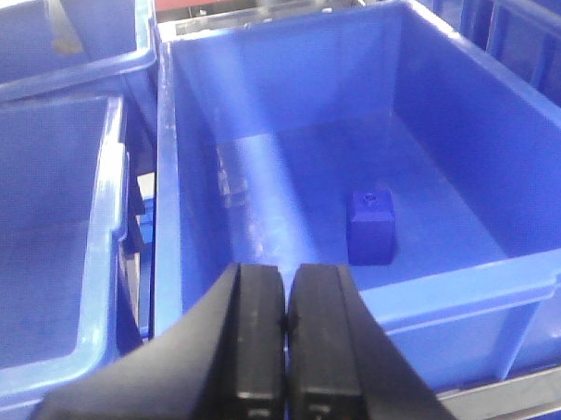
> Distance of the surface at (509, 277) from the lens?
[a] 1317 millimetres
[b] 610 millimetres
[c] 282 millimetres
c
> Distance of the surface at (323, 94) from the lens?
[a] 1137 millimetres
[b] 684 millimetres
b
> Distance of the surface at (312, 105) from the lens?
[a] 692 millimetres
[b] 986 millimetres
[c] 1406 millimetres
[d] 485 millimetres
a
